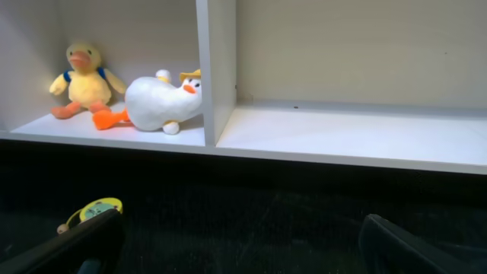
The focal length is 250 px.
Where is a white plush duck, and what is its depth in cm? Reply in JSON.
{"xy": [161, 103], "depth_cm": 33.5}
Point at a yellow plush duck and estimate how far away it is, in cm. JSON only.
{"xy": [87, 79], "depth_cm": 41.7}
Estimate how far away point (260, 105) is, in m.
0.463
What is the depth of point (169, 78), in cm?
37.6
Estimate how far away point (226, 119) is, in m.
0.388
